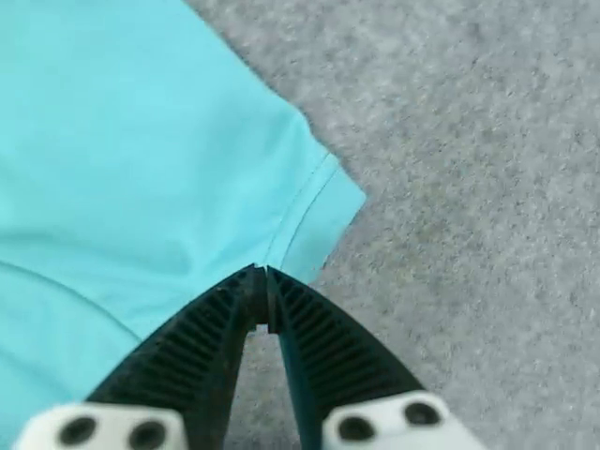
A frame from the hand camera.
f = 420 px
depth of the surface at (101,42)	16.6 cm.
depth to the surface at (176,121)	17.9 cm.
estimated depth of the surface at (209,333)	10.1 cm.
